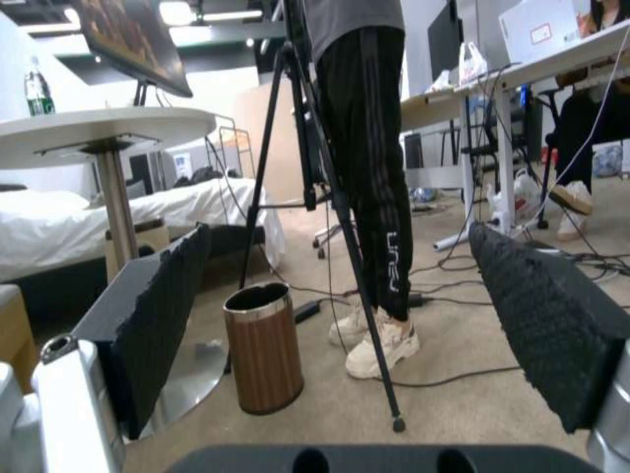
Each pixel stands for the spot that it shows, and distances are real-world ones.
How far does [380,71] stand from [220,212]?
1464 mm

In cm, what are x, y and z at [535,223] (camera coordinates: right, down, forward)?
(123.6, -4.5, 176.7)

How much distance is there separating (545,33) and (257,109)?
4.30m

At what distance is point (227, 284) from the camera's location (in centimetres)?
213.3

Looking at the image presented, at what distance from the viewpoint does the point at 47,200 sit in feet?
6.38

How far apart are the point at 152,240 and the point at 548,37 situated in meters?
2.11

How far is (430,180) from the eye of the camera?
2.35m

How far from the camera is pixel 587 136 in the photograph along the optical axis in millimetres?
1634

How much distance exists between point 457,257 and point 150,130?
4.902ft

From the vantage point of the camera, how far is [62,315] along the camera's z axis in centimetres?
197.4

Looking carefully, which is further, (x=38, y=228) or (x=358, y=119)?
(x=38, y=228)

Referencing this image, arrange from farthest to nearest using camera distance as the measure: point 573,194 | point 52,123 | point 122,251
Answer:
point 573,194
point 122,251
point 52,123

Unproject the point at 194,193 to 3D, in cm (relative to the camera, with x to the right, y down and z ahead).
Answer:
(-77.3, -19.8, 205.5)

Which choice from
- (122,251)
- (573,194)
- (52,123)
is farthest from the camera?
(573,194)

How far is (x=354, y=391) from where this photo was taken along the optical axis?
953 millimetres

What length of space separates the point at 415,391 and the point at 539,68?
1336mm

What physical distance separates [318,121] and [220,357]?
0.81 m

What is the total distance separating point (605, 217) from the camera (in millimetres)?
1791

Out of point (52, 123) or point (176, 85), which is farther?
point (176, 85)

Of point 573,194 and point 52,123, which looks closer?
point 52,123

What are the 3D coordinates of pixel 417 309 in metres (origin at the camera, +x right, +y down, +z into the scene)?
(0.420, 0.230, 1.299)

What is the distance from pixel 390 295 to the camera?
3.250ft

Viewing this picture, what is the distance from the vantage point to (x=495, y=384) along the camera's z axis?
0.85 metres
